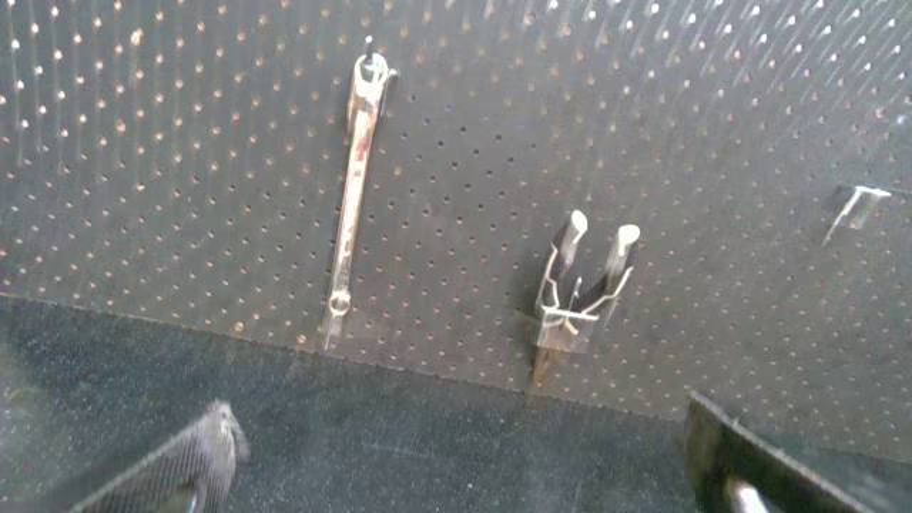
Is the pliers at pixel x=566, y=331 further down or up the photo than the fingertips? up
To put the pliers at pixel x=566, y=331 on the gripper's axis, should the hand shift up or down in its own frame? down
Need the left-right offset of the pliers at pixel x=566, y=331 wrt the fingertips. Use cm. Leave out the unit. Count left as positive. -9
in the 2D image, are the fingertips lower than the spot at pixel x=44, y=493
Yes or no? no
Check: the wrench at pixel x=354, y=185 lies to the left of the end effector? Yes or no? yes
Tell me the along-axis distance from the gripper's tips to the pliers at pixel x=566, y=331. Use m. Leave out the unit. 0.26
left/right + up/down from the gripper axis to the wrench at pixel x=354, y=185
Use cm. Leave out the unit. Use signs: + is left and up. [8, -3]
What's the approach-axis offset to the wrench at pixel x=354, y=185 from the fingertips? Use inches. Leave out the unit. 10
